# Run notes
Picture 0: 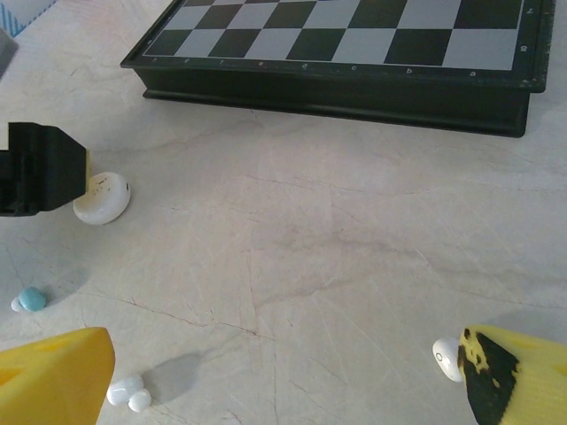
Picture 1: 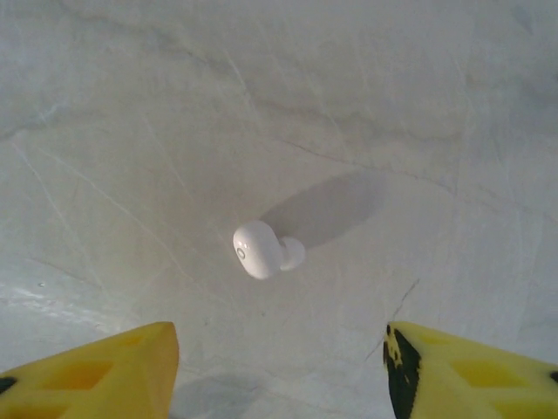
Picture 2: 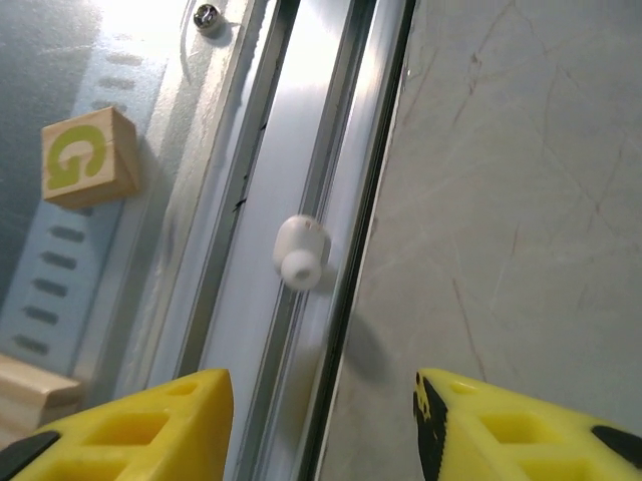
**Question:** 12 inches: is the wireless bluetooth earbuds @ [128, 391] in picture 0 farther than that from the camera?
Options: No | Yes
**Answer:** No

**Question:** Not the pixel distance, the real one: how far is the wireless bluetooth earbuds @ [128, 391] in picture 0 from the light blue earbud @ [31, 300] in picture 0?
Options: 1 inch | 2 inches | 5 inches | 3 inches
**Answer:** 5 inches

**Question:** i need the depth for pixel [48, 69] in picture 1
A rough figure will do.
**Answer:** 4 inches.

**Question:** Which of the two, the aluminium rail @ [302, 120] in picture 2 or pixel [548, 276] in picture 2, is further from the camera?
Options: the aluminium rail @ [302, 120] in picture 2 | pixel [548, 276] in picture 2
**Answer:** the aluminium rail @ [302, 120] in picture 2

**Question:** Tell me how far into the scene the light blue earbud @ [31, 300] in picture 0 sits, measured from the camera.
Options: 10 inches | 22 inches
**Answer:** 10 inches

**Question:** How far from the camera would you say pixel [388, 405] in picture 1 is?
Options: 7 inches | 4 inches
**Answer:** 7 inches

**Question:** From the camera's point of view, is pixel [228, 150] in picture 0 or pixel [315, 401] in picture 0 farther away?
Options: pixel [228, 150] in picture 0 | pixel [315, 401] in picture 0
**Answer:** pixel [228, 150] in picture 0

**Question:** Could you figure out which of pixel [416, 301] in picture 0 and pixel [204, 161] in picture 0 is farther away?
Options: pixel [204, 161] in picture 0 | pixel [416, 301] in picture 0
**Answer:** pixel [204, 161] in picture 0

